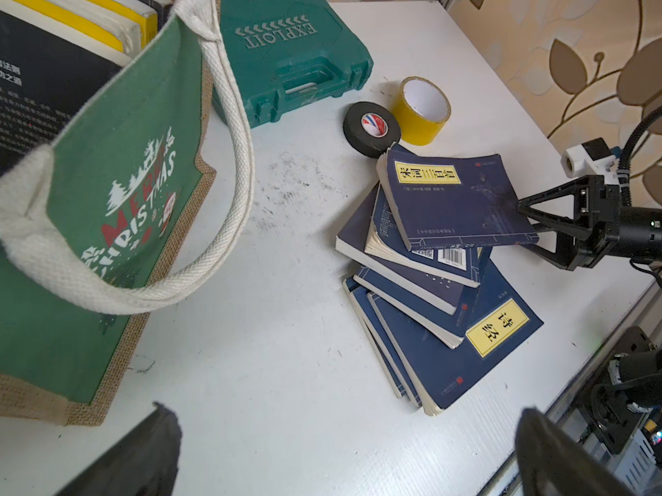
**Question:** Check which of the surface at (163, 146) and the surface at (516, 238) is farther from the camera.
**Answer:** The surface at (516, 238)

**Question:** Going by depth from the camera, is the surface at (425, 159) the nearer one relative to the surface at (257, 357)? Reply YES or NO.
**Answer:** NO

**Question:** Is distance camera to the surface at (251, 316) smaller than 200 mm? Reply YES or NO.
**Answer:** NO

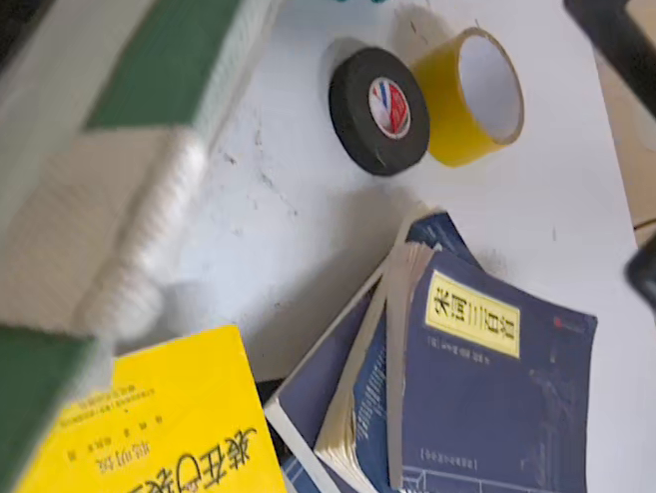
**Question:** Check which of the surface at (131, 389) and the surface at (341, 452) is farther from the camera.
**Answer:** The surface at (341, 452)

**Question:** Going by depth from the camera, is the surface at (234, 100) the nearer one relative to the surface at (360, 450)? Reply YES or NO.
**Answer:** YES

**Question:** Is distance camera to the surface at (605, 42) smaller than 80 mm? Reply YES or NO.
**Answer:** NO

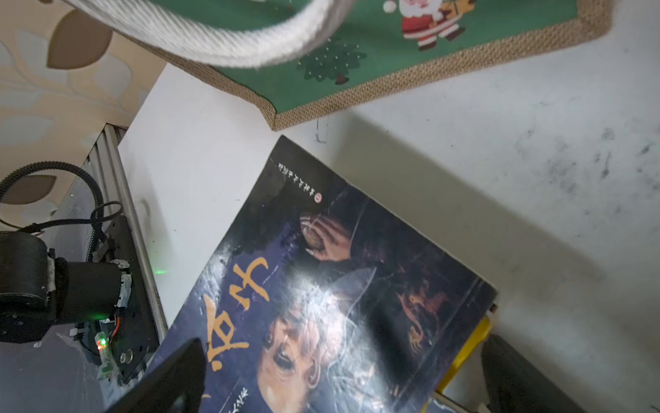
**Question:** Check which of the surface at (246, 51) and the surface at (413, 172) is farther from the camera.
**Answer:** The surface at (413, 172)

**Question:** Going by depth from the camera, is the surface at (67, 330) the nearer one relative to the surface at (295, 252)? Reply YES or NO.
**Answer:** NO

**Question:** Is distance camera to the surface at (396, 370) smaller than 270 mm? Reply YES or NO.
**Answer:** YES

